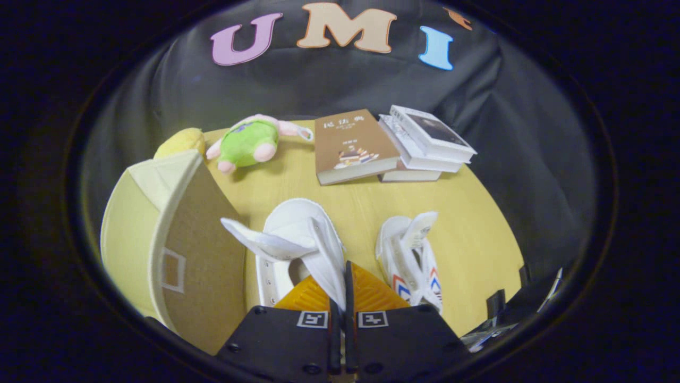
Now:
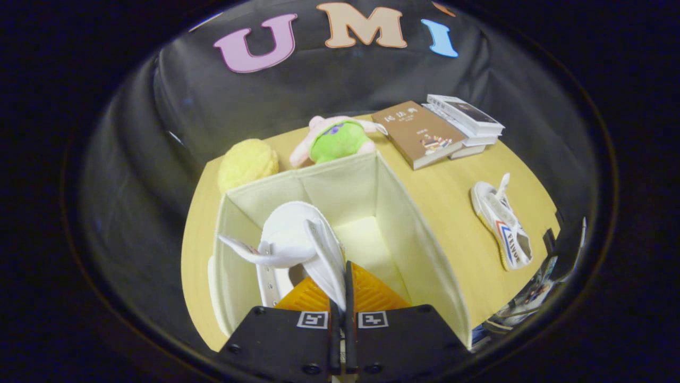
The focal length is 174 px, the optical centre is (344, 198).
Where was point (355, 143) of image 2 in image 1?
[254, 144]
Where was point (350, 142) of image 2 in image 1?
[250, 141]
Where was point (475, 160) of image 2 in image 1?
[419, 188]
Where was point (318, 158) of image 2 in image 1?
[221, 154]
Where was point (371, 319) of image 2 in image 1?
on the gripper
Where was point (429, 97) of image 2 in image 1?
[392, 108]
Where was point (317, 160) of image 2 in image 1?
[220, 156]
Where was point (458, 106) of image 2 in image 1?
[420, 121]
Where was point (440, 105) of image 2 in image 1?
[399, 117]
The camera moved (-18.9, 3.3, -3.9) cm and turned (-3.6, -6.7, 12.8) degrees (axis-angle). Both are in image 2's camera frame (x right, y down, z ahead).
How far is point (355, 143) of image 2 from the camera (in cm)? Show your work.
In image 1: (254, 144)
Lens distortion: too large to triangulate
Depth ≈ 34.5 cm
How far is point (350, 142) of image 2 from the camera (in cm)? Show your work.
In image 1: (250, 141)
Lens distortion: too large to triangulate
Depth ≈ 34.3 cm
